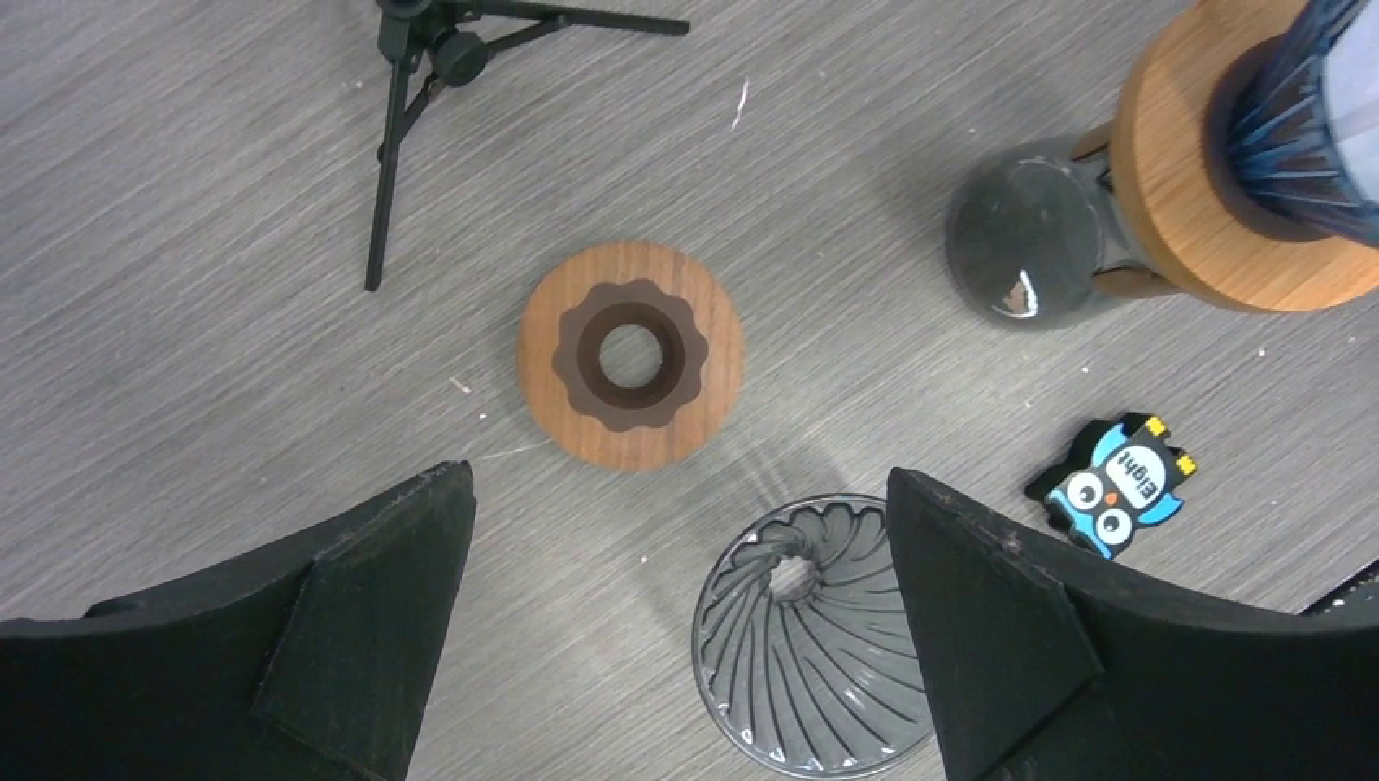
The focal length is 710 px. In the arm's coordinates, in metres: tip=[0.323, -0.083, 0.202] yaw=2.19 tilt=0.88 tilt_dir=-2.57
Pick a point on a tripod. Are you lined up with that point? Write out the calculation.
Tripod: pixel (464, 61)
Where the gripper would land if lowered straight down: (661, 437)
Offset right in the image ≈ -0.076 m
Offset up in the image ≈ 0.145 m
Image right, in the arm's axes = (cos(yaw), sin(yaw)) = (cos(2.19), sin(2.19)) = (-0.580, 0.814)
Image up, in the arm's axes = (-sin(yaw), cos(yaw)) = (-0.814, -0.580)
Move = offset right × image right + offset up × image up = -0.076 × (-0.580, 0.814) + 0.145 × (-0.814, -0.580) = (-0.074, -0.146) m
Goal = tip + move = (0.323, -0.083) + (-0.074, -0.146) = (0.249, -0.229) m
Distance to move = √((-0.074)² + (-0.146)²) = 0.164 m
Lined up (within 0.02 m)? 0.164 ≥ 0.02, so no
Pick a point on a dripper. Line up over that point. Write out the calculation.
Dripper: pixel (1293, 114)
Where the gripper would land if lowered straight down: (661, 437)
Offset right in the image ≈ 0.147 m
Offset up in the image ≈ 0.083 m
Image right, in the arm's axes = (cos(yaw), sin(yaw)) = (cos(2.19), sin(2.19)) = (-0.580, 0.814)
Image up, in the arm's axes = (-sin(yaw), cos(yaw)) = (-0.814, -0.580)
Move = offset right × image right + offset up × image up = 0.147 × (-0.580, 0.814) + 0.083 × (-0.814, -0.580) = (-0.153, 0.072) m
Goal = tip + move = (0.323, -0.083) + (-0.153, 0.072) = (0.170, -0.011) m
Distance to move = √((-0.153)² + 0.072²) = 0.169 m
Lined up to begin with (within 0.02 m)? 0.169 ≥ 0.02, so no
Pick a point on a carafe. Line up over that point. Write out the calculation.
Carafe: pixel (1041, 244)
Where the gripper would land if lowered straight down: (661, 437)
Offset right in the image ≈ 0.150 m
Offset up in the image ≈ 0.077 m
Image right, in the arm's axes = (cos(yaw), sin(yaw)) = (cos(2.19), sin(2.19)) = (-0.580, 0.814)
Image up, in the arm's axes = (-sin(yaw), cos(yaw)) = (-0.814, -0.580)
Move = offset right × image right + offset up × image up = 0.150 × (-0.580, 0.814) + 0.077 × (-0.814, -0.580) = (-0.150, 0.077) m
Goal = tip + move = (0.323, -0.083) + (-0.150, 0.077) = (0.173, -0.006) m
Distance to move = √((-0.150)² + 0.077²) = 0.169 m
Lined up to begin with (within 0.02 m)? 0.169 ≥ 0.02, so no
